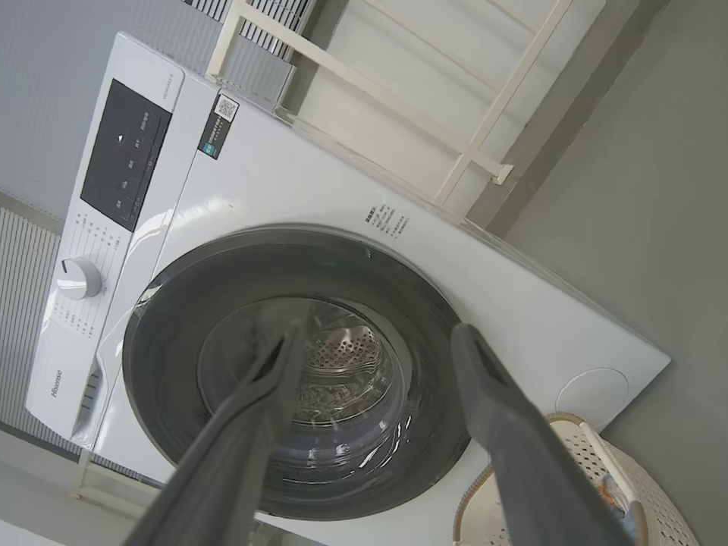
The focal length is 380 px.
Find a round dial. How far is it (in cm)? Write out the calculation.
Pixel: (80, 277)
Edge pixels: (74, 258), (82, 299)
Apparent size = √((82 - 74)² + (299 - 258)²) = 42 px
Real size ≈ 5.5 cm
Depth = focal length · real size / apparent size = 380 · 5.5 / 42 = 49.8 cm
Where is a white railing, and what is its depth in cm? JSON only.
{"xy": [500, 101], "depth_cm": 113.2}
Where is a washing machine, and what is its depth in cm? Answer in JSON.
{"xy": [234, 217], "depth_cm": 43.5}
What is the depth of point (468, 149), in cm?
117.6
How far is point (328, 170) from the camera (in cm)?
41.4
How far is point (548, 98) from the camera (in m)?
1.215
